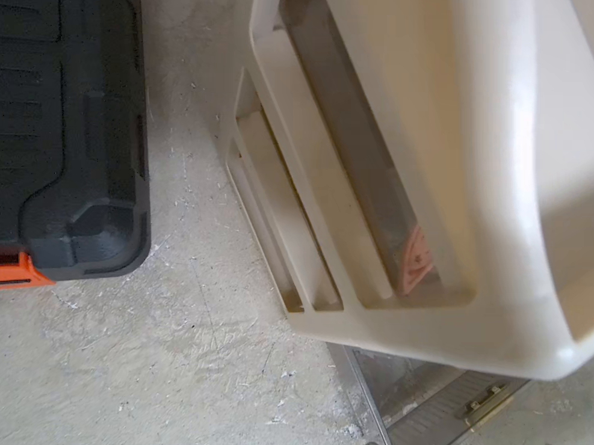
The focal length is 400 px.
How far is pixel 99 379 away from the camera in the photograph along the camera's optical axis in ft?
0.94

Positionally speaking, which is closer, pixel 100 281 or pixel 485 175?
pixel 485 175

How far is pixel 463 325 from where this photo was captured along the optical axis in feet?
0.33

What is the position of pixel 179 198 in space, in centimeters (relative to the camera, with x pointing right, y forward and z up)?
(-8.7, 32.3, 1.6)

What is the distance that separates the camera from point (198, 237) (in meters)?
0.32

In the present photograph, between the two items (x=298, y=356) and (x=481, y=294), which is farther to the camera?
(x=298, y=356)

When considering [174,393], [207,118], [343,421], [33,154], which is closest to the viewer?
[33,154]

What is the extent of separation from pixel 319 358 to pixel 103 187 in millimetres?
192

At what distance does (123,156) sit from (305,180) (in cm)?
12.9

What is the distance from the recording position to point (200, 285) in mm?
313

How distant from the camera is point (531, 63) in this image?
0.227 ft

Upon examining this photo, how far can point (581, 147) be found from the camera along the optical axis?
0.12 m

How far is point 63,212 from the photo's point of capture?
23.0 cm

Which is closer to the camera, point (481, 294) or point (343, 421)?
point (481, 294)

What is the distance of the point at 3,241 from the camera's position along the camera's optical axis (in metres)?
0.22

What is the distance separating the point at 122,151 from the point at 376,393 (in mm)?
252

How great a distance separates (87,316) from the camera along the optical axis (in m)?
0.29

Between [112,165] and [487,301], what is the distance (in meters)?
0.22

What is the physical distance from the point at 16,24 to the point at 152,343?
194 millimetres

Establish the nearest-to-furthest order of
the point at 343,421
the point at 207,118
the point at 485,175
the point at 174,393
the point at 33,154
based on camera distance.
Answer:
the point at 485,175, the point at 33,154, the point at 174,393, the point at 343,421, the point at 207,118

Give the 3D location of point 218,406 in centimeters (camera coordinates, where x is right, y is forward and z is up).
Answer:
(-5.6, 29.9, -12.8)

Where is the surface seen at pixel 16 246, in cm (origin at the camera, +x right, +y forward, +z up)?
(-14.2, 22.7, -1.3)

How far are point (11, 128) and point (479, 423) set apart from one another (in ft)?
1.10
